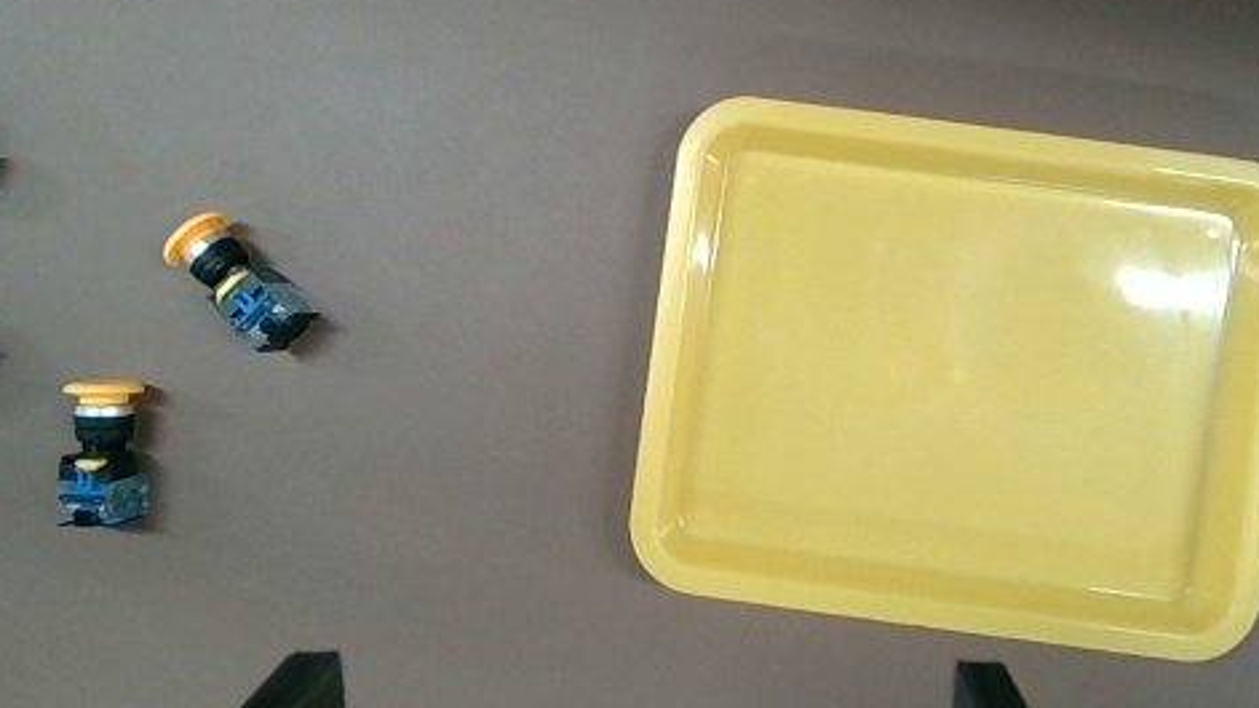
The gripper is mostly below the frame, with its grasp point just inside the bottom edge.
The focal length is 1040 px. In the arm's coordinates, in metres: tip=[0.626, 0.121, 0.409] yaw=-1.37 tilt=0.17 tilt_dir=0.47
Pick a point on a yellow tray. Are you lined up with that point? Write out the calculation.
Yellow tray: pixel (971, 370)
Going straight down, the gripper lands at: (734, 450)
Offset right in the picture ≈ 0.130 m
Offset up in the picture ≈ 0.043 m
Picture right, in the arm's axes = (cos(yaw), sin(yaw)) = (cos(-1.37), sin(-1.37)) = (0.199, -0.980)
Picture up, in the arm's axes = (-sin(yaw), cos(yaw)) = (0.980, 0.199)
Move = offset right × picture right + offset up × picture up = 0.130 × (0.199, -0.980) + 0.043 × (0.980, 0.199) = (0.068, -0.119) m
Goal = tip + move = (0.626, 0.121) + (0.068, -0.119) = (0.694, 0.002) m
Distance to move = √(0.068² + (-0.119)²) = 0.137 m
Lined up (within 0.02 m)? 0.137 ≥ 0.02, so no
